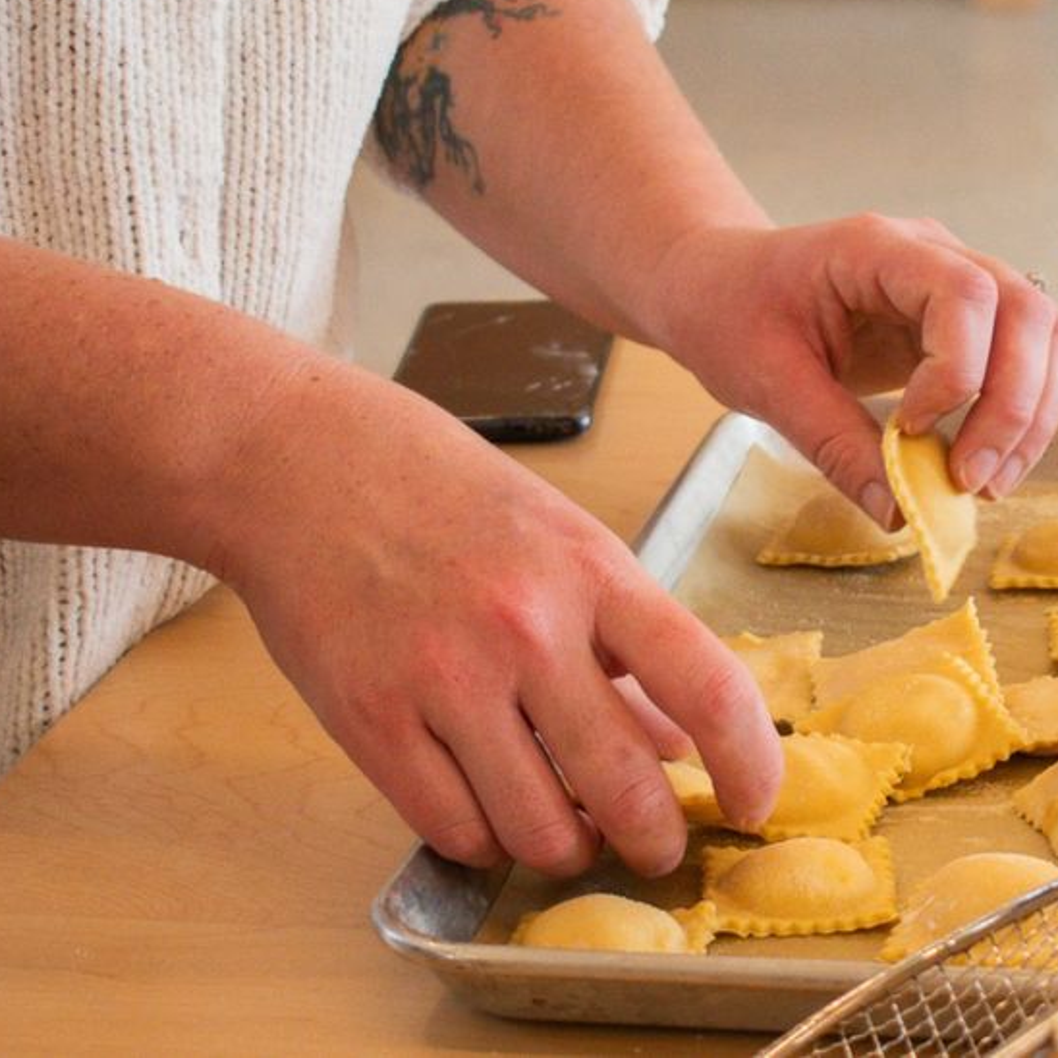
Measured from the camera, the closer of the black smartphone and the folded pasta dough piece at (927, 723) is the folded pasta dough piece.
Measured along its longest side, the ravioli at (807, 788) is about 6.4 centimeters.
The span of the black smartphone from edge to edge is 7.0 centimeters.
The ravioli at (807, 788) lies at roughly 108.8 centimeters from the camera.
